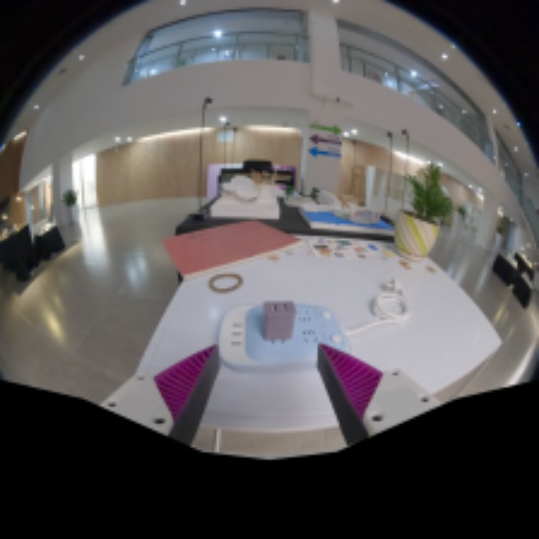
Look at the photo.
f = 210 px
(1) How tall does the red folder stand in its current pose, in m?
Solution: It stands 0.019 metres high.
